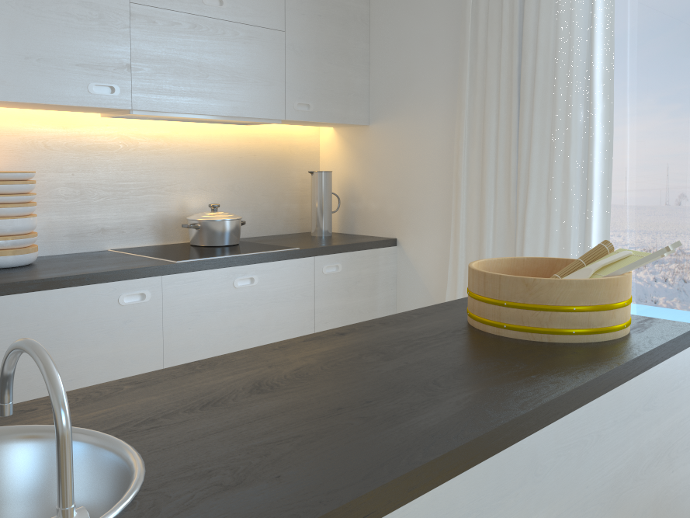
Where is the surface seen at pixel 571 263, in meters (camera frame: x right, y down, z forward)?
(0.57, 0.01, 1.72)

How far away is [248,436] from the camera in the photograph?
0.98 m

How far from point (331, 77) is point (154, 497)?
291cm

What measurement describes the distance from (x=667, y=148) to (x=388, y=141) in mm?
1387

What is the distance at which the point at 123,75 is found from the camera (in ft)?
8.69

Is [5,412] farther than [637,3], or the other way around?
[637,3]

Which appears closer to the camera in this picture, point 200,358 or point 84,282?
point 84,282

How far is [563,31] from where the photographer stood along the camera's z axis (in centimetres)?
279

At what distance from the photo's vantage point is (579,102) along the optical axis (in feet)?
9.16

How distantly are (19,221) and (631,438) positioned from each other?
2165mm

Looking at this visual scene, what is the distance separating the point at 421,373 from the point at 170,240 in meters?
2.30

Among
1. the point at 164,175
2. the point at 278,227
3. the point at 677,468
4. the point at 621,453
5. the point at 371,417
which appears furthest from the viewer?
the point at 278,227

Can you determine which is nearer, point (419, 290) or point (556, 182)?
point (556, 182)

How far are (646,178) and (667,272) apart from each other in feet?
1.29

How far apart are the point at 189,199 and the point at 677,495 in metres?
2.48

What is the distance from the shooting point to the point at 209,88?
2.93 m

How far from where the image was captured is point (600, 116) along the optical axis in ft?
9.04

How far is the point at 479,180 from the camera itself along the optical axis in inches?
125

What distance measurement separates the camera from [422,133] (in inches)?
136

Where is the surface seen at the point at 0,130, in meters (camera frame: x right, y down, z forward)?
(-1.37, -0.51, 2.71)

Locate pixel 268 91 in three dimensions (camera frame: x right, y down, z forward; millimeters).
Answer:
(-359, -783, 3168)

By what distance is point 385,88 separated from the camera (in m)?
3.58

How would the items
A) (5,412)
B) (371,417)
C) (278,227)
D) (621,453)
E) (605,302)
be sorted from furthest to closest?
1. (278,227)
2. (605,302)
3. (621,453)
4. (371,417)
5. (5,412)
